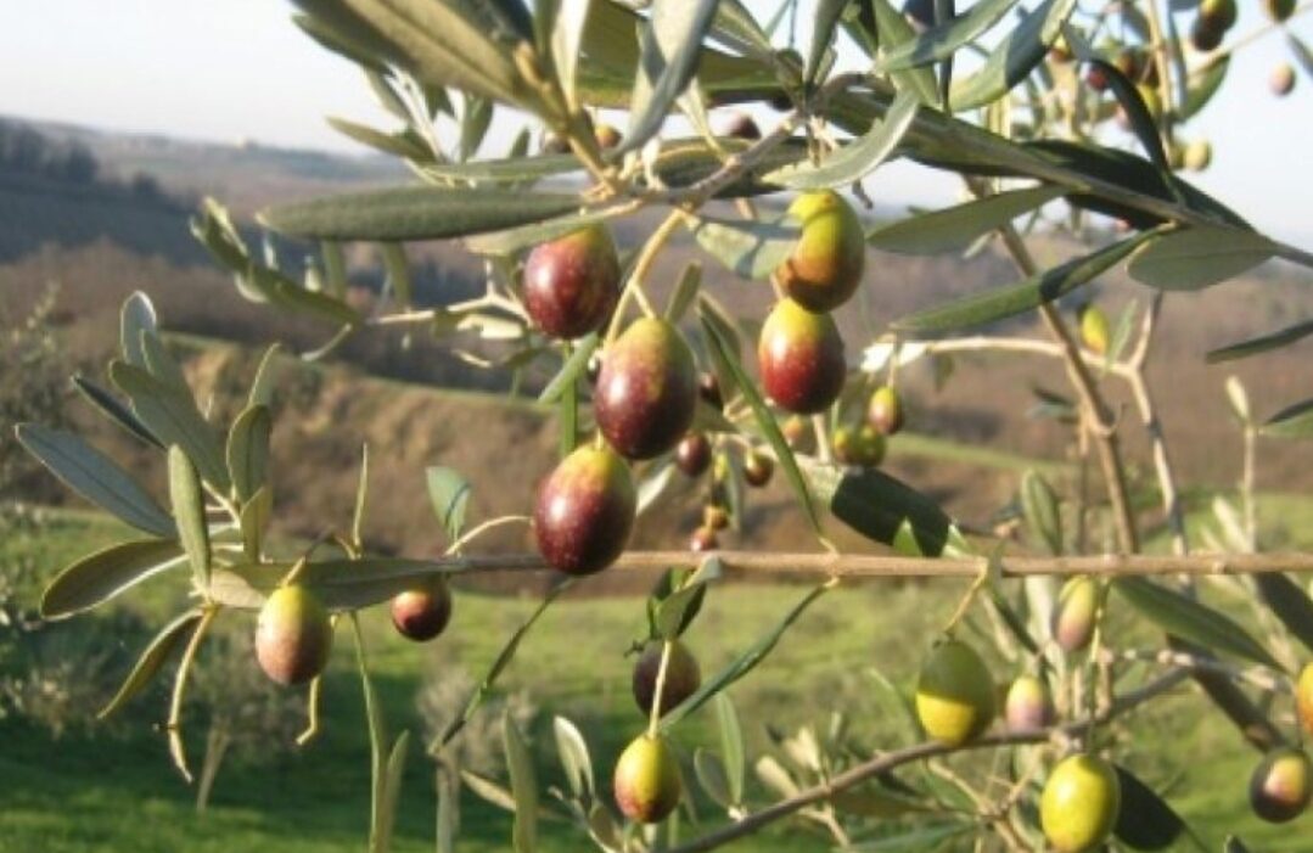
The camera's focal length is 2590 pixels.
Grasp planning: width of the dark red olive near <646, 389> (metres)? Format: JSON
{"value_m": 0.017}
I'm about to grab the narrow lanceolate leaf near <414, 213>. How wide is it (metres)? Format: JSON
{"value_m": 0.008}
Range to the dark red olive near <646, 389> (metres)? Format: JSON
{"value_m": 0.434}
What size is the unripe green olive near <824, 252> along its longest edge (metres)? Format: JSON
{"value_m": 0.021}
